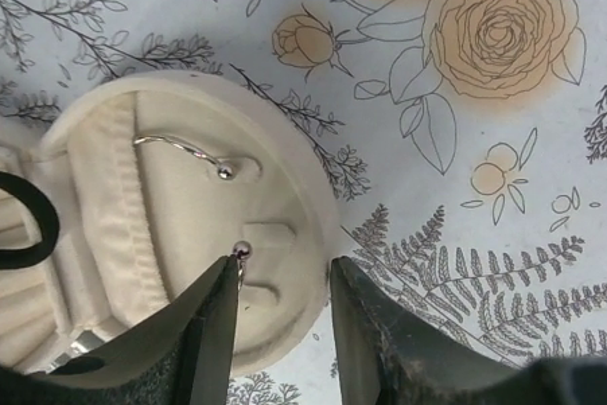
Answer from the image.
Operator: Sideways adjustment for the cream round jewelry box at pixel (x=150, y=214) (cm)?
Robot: Left by 4.4 cm
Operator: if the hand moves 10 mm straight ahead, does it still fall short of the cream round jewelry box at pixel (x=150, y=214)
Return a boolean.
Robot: True
